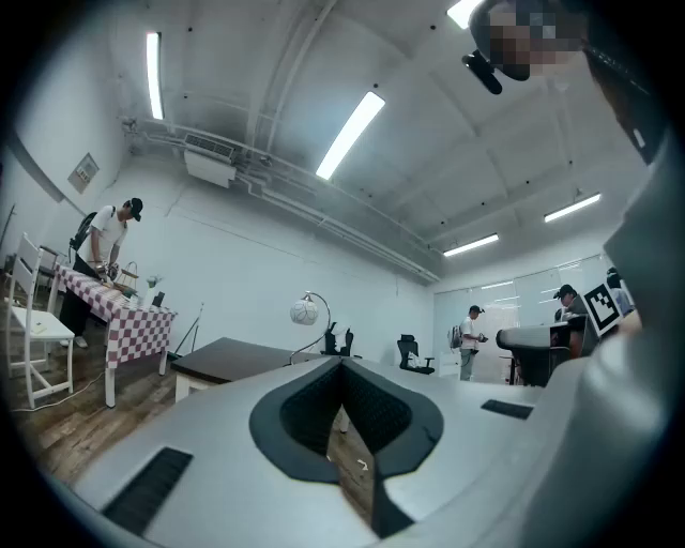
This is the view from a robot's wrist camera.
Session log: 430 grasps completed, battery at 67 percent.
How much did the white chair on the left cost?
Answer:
The photo doesn't show what the chair cost, so I can't tell.
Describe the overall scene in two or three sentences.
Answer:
This is a wide, fisheye view of a white room with a wood-look floor and long ceiling lights. Several people in caps are standing around the room, one of them at a table with a checked cover. The dark jaws of a gripper are in the foreground, with a dark-topped table and a lamp beyond them.
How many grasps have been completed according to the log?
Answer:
The log says 430 grasps have been completed.
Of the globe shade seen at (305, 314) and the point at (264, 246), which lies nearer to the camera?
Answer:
the globe shade seen at (305, 314)
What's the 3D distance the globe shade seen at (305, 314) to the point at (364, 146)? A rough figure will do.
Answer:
about 9 ft
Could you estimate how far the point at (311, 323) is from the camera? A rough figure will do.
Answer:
about 2 ft
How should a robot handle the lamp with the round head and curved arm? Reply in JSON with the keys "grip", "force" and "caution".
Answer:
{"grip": "hold the lamp by its arm or base rather than the round head", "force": "gentle", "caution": "move it slowly and keep it upright, since the round head may be fragile"}
